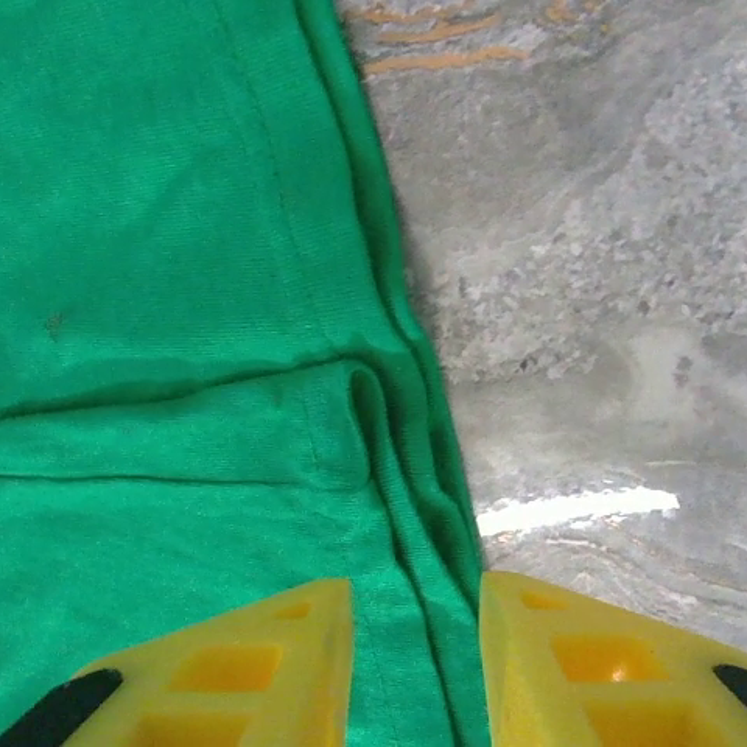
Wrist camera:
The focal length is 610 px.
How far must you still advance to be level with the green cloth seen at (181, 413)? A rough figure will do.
47 millimeters
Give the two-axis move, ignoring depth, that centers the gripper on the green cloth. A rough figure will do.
51 millimeters left / 8 millimeters up
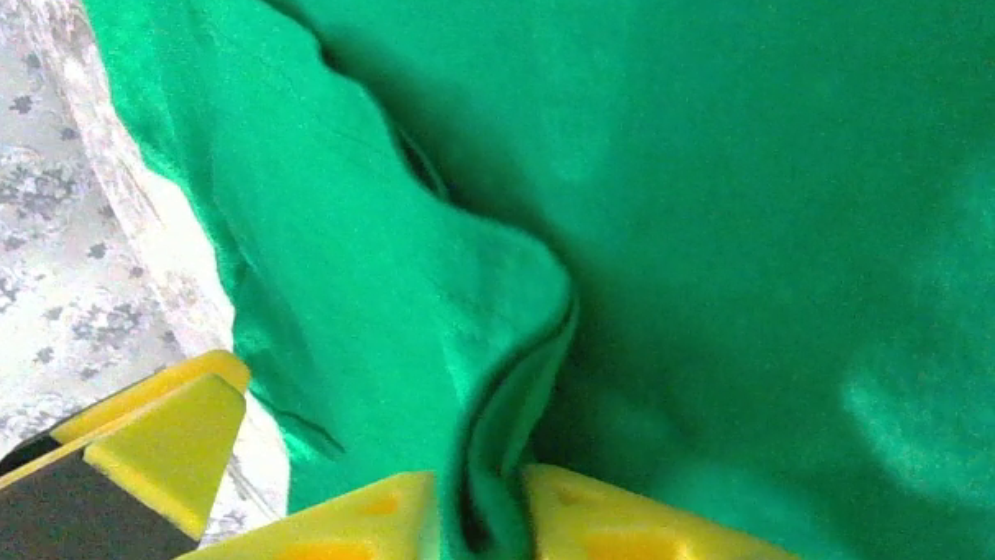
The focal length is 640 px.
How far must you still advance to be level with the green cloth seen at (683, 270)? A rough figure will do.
7 millimeters
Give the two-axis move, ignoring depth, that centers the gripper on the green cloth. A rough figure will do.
27 millimeters right / 33 millimeters up
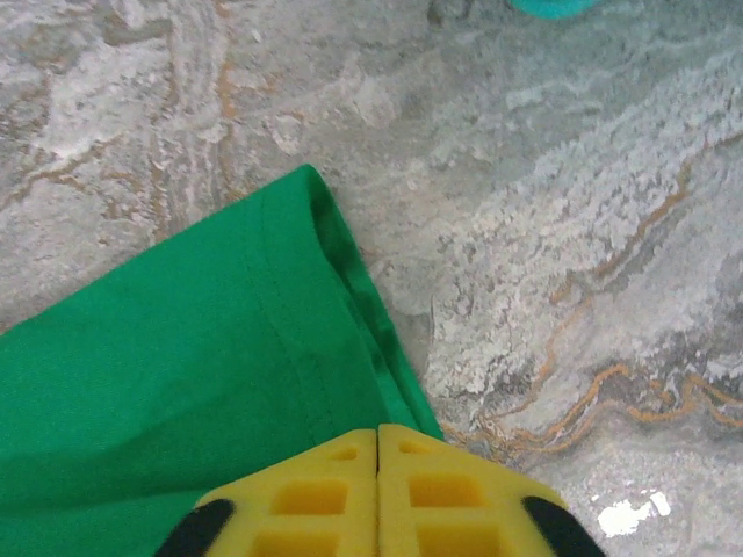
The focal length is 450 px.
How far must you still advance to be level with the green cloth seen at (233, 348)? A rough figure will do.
49 millimeters
